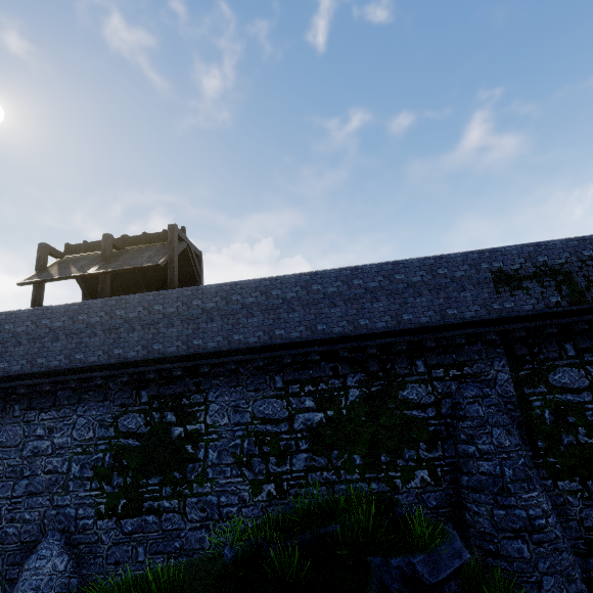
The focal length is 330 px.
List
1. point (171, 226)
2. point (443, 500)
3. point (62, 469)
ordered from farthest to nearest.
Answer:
point (171, 226) > point (62, 469) > point (443, 500)

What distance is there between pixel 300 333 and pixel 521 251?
8.37 metres

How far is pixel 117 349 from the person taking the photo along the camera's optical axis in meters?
12.1

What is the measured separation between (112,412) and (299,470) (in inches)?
279

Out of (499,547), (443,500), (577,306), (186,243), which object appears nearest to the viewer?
(499,547)

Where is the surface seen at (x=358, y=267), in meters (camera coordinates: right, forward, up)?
(2.27, 11.99, 1.04)

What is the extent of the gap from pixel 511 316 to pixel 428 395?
151 inches

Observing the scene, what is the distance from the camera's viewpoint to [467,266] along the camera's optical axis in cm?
1153

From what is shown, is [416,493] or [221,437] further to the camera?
[221,437]

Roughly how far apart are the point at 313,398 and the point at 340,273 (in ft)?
15.0

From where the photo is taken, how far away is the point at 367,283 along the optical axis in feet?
38.6

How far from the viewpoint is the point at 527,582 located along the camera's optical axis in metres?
7.77

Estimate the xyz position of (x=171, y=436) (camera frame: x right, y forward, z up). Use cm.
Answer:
(-443, 1148, -496)

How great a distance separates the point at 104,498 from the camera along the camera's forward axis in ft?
36.5

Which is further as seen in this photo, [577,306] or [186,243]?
[186,243]

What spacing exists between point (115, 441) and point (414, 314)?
454 inches

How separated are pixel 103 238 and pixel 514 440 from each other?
17233mm

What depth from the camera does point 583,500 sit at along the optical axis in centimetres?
952

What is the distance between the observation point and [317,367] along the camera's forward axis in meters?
11.5

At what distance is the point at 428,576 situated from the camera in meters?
6.03

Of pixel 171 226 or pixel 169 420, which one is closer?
pixel 169 420

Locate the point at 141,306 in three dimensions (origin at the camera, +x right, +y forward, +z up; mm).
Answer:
(-5860, 12518, -395)

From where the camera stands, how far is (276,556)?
6.50 meters
